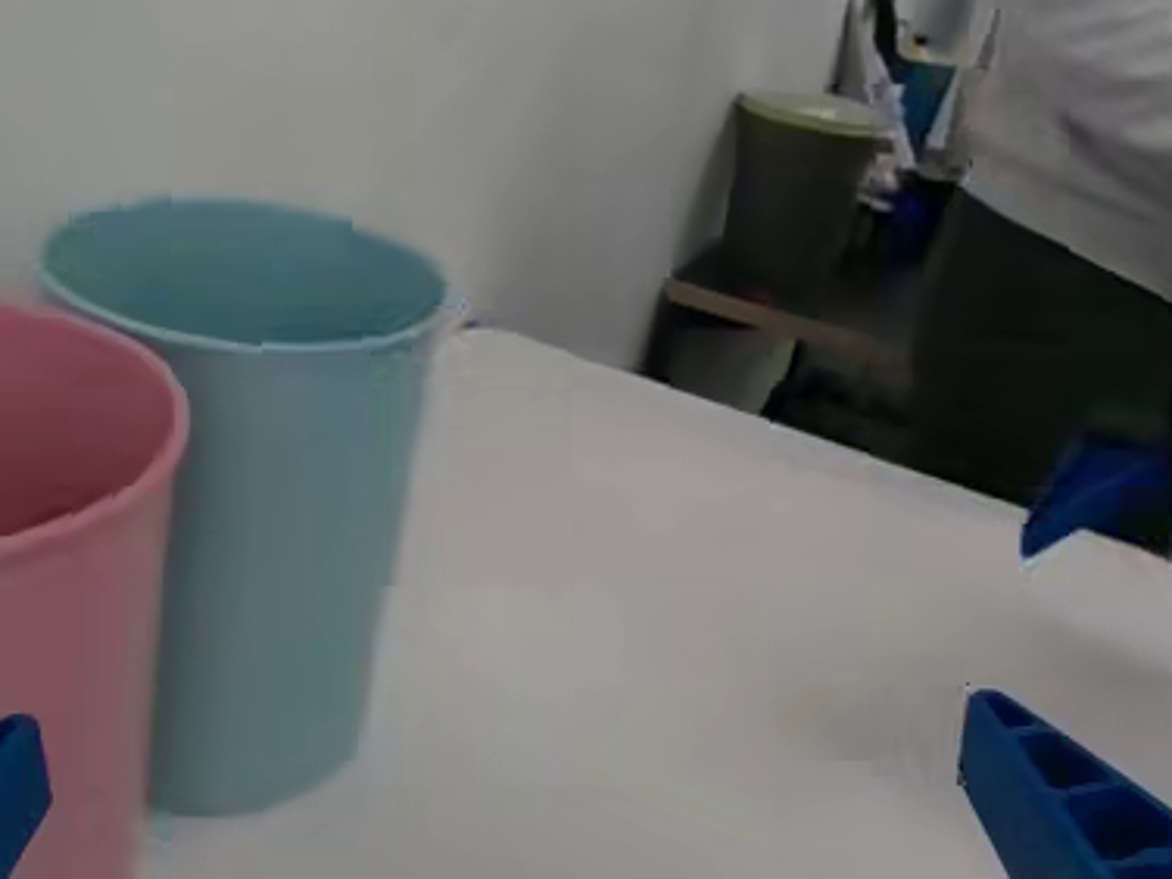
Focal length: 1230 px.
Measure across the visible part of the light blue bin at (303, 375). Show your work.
Real size ≈ 26.0 cm
Opposite edges: (226, 203), (345, 761)
Apparent size = sqrt((345 - 226)^2 + (761 - 203)^2) = 571 px
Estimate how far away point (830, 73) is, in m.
2.275
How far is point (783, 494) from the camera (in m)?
0.889
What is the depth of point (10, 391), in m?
0.423
